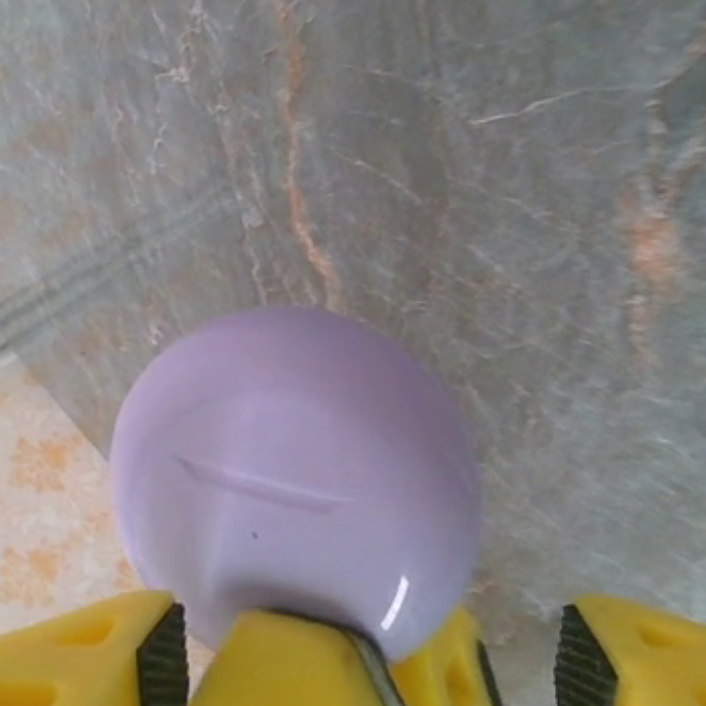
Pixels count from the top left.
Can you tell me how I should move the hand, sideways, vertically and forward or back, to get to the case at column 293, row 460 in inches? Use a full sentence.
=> The arm brings its fingertips to the case at column 293, row 460 by translating the gripper 0.4 in to the left, 0.6 in up and 0.4 in forward.
